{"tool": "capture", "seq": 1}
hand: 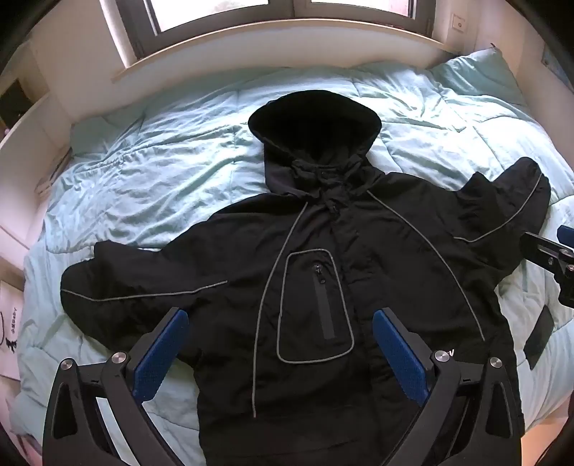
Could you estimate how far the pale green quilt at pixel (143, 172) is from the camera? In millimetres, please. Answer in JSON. {"result_mm": 467}
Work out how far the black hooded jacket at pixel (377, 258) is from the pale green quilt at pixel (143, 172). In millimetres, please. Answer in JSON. {"result_mm": 564}
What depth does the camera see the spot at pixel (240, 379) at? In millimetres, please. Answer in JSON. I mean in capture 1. {"result_mm": 254}
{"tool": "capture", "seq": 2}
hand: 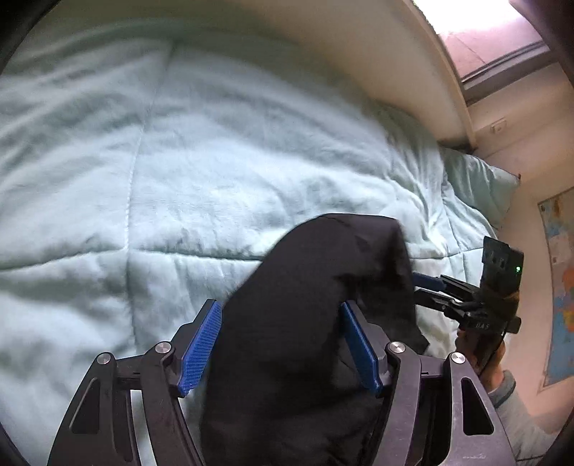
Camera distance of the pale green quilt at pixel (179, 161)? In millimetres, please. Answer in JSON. {"result_mm": 142}
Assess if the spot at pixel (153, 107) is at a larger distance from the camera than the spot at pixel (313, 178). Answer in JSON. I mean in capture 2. {"result": false}
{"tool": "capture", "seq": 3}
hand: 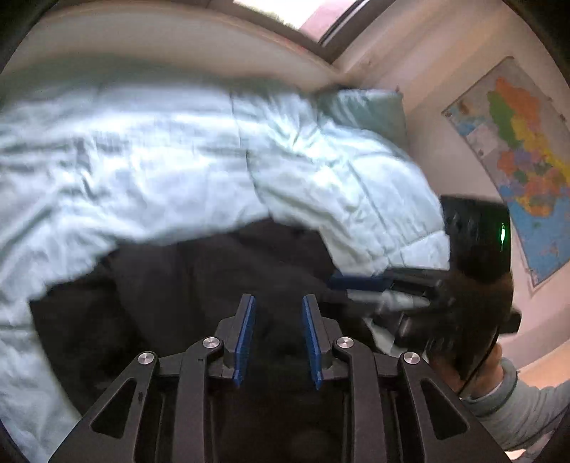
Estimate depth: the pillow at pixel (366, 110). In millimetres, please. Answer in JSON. {"result_mm": 675}
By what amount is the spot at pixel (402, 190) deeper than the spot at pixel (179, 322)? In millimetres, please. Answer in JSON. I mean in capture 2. {"result_mm": 231}
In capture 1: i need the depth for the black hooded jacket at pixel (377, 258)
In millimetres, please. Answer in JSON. {"result_mm": 325}
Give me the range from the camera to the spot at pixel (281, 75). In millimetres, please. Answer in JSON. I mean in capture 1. {"result_mm": 583}
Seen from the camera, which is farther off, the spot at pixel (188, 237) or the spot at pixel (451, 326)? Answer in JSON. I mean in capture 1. {"result": "spot at pixel (188, 237)"}
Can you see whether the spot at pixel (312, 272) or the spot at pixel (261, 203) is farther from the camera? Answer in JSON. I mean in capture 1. {"result": "spot at pixel (261, 203)"}
